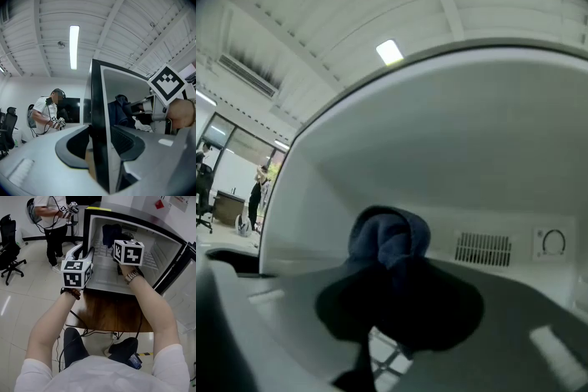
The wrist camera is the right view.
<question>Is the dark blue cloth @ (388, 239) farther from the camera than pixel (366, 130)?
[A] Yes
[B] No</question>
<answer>[A] Yes</answer>
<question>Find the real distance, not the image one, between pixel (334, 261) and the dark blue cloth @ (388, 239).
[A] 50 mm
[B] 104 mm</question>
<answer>[B] 104 mm</answer>
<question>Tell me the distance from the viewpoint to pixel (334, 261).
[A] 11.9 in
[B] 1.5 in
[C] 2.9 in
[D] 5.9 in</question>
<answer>[D] 5.9 in</answer>
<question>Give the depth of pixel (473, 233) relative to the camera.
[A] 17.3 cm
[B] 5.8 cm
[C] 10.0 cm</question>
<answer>[A] 17.3 cm</answer>
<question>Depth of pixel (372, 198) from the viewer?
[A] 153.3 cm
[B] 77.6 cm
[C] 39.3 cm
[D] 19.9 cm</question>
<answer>[D] 19.9 cm</answer>
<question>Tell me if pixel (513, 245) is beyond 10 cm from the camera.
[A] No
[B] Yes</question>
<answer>[B] Yes</answer>
